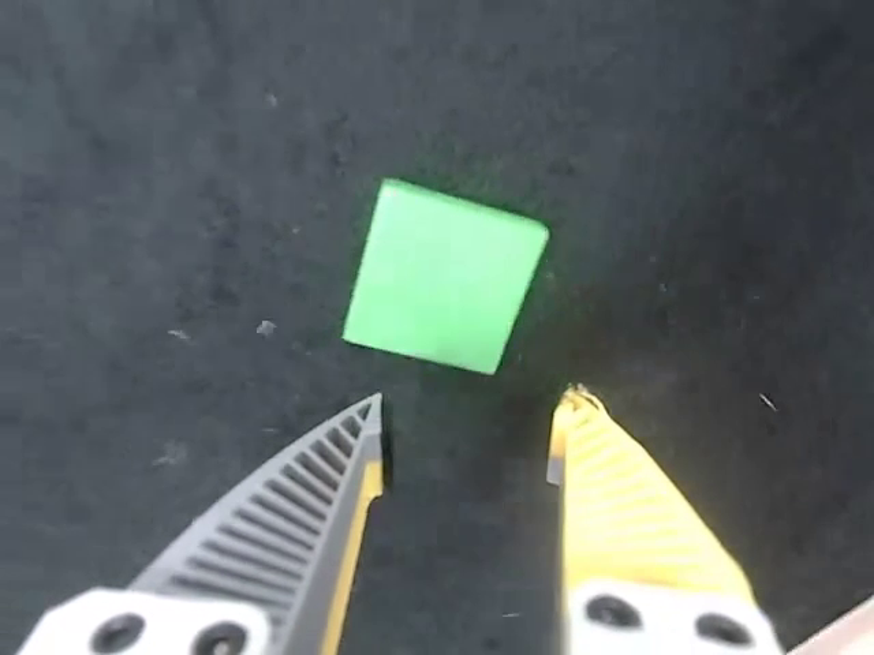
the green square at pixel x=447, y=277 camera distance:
13 cm
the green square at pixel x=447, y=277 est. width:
4 cm
